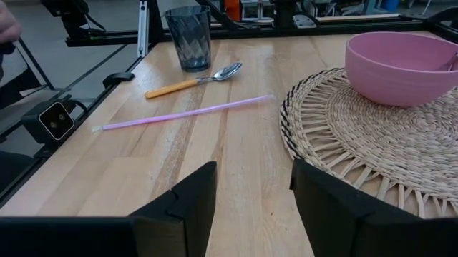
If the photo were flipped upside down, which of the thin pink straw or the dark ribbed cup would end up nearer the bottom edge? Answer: the dark ribbed cup
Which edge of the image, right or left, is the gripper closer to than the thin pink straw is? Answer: right
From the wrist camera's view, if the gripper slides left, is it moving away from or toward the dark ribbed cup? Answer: toward
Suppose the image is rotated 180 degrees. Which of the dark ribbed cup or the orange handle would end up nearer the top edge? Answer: the orange handle
